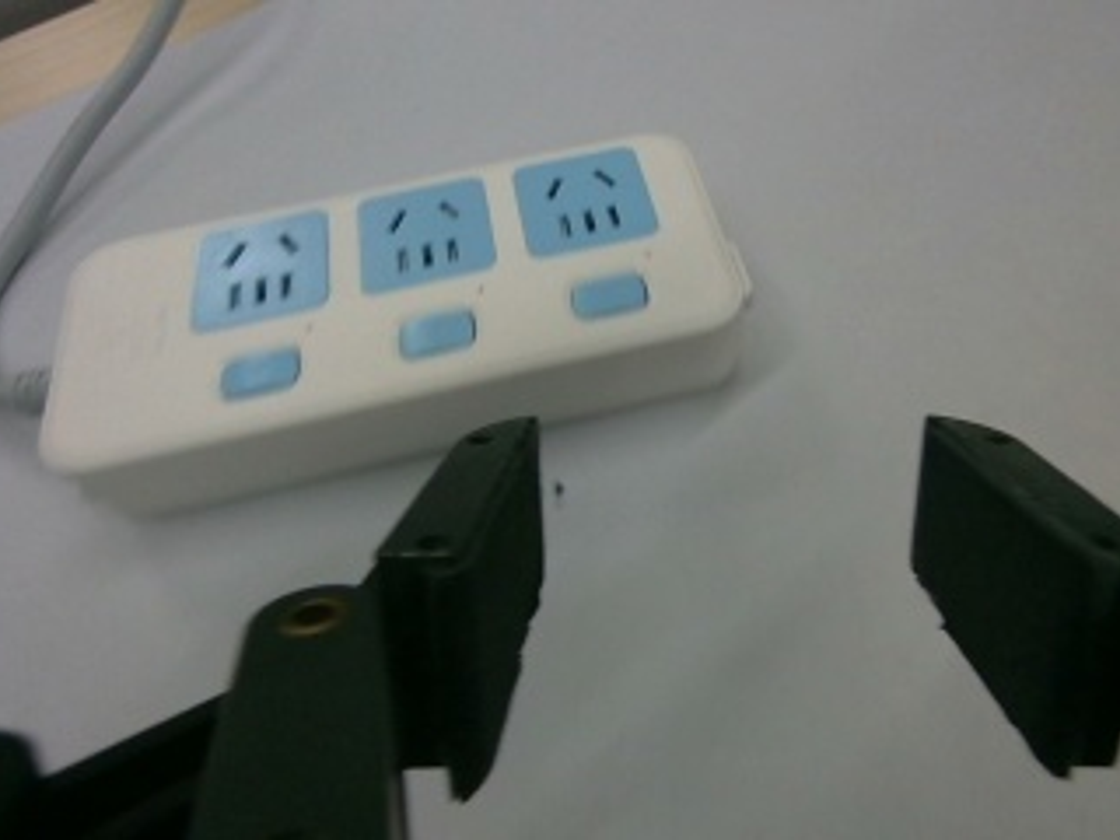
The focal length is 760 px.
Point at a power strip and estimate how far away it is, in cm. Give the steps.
Position in the image: (390, 316)
Edges: (53, 394), (736, 253)
Span in pixels = √((736 − 53)² + (394 − 253)²) = 697 px
Physical span ≈ 16.5 cm
Depth = focal length × physical span / span in pixels = 760 × 16.5 / 697 = 18.0 cm
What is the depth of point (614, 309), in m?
0.180
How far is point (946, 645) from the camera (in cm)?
16.8
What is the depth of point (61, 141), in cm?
24.5
